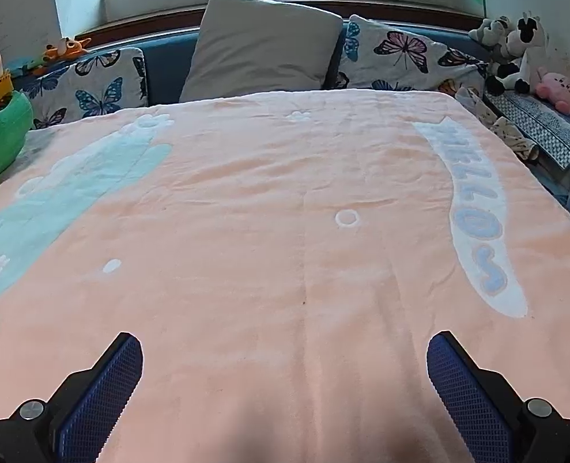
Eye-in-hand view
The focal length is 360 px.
[request] Can you tell how far the surface at [467, 113] is from the camera?
[reply] approximately 56.8 centimetres
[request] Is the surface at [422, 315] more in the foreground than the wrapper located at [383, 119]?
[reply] I can't tell, because I don't see any wrapper.
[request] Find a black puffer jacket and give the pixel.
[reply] I don't see the black puffer jacket anywhere in the frame.
